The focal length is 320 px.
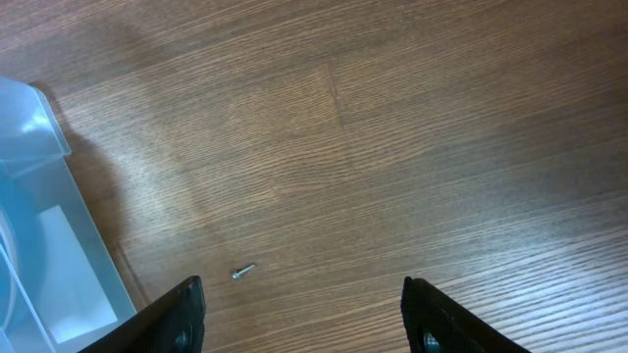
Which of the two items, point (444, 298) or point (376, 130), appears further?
point (376, 130)

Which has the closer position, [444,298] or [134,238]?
[444,298]

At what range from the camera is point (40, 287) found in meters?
0.299

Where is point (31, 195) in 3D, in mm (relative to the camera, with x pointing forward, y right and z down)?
(288, -255, 19)

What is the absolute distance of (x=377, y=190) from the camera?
0.286 meters

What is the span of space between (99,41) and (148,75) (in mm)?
53

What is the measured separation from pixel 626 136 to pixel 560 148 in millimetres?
55

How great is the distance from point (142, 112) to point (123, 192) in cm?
7.7

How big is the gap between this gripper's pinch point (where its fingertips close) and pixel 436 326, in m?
0.036

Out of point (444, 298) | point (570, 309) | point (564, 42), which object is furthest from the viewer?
point (570, 309)

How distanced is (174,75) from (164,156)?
7.3cm

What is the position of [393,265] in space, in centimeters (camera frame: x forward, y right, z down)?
(29.2, 7.6, 8.3)

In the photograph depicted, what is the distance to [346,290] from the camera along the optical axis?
0.971 ft

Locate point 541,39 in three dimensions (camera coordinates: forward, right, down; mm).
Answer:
(268, 196, -116)

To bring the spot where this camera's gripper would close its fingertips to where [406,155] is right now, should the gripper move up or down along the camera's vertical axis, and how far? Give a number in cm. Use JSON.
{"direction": "up", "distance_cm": 5.3}

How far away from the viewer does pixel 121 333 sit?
60 millimetres

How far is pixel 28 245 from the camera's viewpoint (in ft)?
0.961

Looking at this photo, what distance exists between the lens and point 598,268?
285 millimetres

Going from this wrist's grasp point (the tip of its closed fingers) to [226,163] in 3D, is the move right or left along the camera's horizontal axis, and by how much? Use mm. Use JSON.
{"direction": "left", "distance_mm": 77}

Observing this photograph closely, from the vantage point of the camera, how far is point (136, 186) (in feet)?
0.966

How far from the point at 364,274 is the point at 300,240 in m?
0.067

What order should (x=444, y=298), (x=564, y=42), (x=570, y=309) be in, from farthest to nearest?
(x=570, y=309), (x=564, y=42), (x=444, y=298)

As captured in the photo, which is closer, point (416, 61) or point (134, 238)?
point (416, 61)

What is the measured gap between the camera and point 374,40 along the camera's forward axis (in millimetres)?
274

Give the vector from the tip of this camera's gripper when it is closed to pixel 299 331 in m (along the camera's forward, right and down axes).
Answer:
(0.207, -0.011, 0.114)

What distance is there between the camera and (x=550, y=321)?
291mm

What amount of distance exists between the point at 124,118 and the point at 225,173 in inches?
4.15
